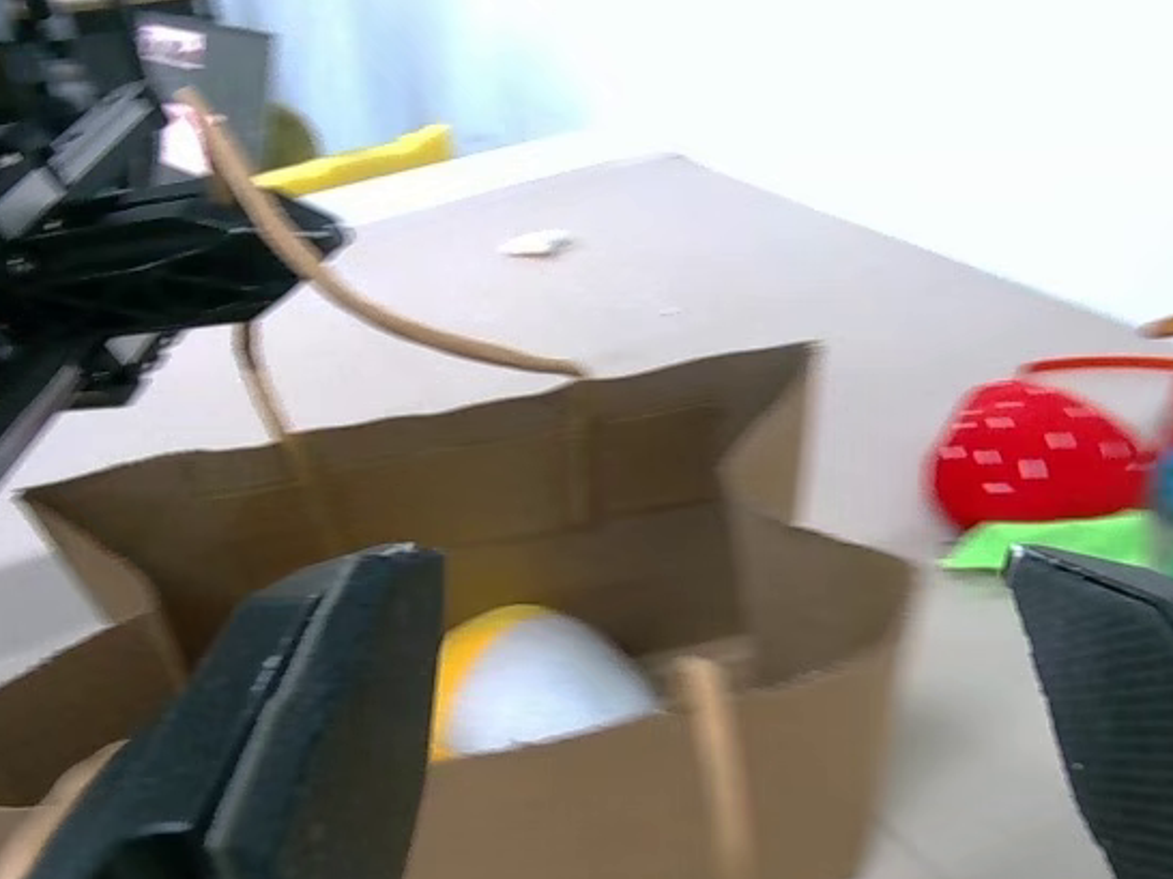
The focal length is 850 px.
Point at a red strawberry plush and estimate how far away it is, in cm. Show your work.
Position in the image: (1025, 452)
Edges: (931, 461), (1132, 440)
Size in pixels = √((1132 − 931)² + (461 − 440)²) = 202 px
Actual size ≈ 7.9 cm
Depth = focal length × actual size ÷ size in pixels = 850 × 7.9 ÷ 202 = 33.2 cm
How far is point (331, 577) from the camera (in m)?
0.08
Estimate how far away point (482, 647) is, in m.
0.26
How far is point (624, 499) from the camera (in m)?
0.28
